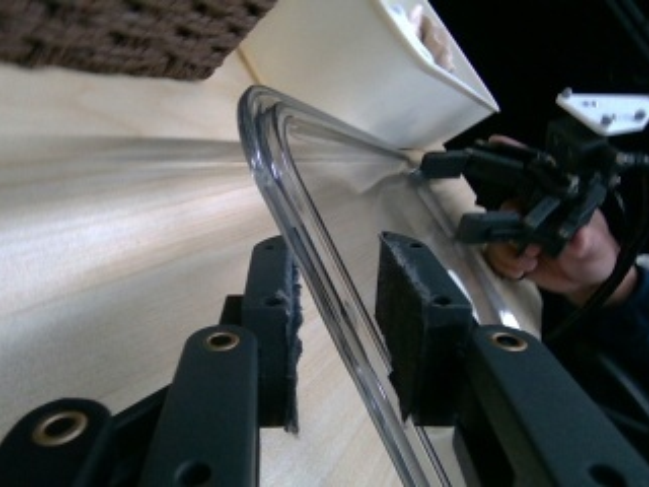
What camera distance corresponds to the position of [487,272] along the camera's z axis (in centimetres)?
38.9

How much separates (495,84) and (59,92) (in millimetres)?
1227

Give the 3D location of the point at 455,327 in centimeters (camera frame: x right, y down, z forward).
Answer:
(2.2, 1.4, 7.4)

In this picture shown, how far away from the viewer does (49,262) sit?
0.11 meters

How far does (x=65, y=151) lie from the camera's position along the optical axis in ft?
0.41

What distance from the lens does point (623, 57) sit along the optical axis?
3.483 feet

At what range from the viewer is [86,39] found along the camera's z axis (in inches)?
5.06

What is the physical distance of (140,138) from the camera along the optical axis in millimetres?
150

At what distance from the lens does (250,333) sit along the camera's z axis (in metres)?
0.07

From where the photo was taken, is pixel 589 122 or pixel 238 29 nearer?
pixel 238 29

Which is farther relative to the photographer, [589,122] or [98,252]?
[589,122]

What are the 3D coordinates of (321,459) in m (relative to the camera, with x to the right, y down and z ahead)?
(-0.001, 0.070, 0.143)

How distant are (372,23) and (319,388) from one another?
0.16 meters

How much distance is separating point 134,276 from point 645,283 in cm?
43.4

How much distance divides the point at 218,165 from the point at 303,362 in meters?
0.09

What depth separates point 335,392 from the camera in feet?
0.54

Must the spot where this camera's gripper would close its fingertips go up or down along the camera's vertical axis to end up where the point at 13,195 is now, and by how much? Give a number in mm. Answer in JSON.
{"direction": "up", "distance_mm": 20}

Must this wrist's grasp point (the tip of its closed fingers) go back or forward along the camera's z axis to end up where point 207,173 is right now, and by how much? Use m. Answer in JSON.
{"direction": "forward", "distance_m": 0.056}

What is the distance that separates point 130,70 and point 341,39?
101 millimetres

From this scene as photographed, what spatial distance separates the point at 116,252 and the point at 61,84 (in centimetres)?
6.0

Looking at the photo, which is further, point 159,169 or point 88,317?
point 159,169

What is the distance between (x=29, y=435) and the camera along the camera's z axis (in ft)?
0.16

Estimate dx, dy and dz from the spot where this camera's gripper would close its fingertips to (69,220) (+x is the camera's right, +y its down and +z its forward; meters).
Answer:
(-0.072, -0.014, 0.001)

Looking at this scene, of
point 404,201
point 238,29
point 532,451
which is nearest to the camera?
point 532,451

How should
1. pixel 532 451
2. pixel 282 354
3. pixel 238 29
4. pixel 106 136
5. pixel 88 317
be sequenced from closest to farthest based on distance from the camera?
pixel 532 451, pixel 282 354, pixel 88 317, pixel 106 136, pixel 238 29

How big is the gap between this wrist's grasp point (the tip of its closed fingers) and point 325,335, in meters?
0.07

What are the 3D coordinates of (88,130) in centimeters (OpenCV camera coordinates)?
(-7.5, -3.6, 13.4)
